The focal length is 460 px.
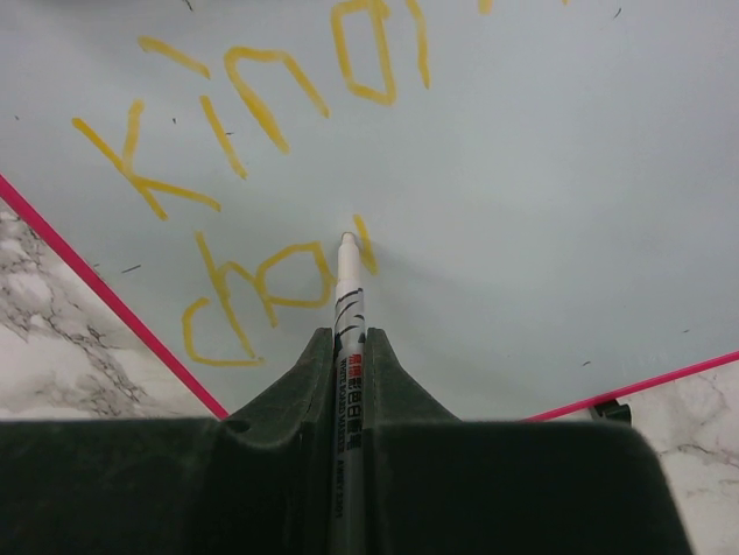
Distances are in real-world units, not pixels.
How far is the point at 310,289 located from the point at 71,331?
258mm

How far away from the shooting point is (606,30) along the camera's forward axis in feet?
0.485

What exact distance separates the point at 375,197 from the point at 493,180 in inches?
1.79

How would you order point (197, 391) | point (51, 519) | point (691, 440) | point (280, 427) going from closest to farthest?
point (51, 519) < point (280, 427) < point (197, 391) < point (691, 440)

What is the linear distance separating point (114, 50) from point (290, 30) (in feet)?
0.181

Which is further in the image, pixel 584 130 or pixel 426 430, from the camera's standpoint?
pixel 584 130

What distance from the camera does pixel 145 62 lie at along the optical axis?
14.5cm

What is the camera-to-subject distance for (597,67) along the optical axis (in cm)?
15.4

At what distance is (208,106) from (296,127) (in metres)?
0.030

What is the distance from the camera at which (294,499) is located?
0.224 feet

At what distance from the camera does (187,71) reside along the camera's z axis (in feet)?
0.482

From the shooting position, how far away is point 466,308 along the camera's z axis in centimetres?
20.9

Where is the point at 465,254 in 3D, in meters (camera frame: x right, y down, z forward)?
(0.040, -0.010, 0.192)

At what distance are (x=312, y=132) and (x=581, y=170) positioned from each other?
103 mm

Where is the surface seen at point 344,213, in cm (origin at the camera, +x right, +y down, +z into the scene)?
(-1.0, -2.5, 17.8)

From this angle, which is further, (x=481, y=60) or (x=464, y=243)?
(x=464, y=243)

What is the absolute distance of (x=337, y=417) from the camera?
11.1 cm

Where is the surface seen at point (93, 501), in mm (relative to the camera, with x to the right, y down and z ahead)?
(-20, 16, 32)

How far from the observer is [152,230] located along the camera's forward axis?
0.176 metres

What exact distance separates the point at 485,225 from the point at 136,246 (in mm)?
139

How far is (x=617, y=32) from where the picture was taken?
0.487 ft

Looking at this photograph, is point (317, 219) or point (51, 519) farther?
point (317, 219)

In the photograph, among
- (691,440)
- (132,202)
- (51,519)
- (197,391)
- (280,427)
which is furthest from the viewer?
(691,440)
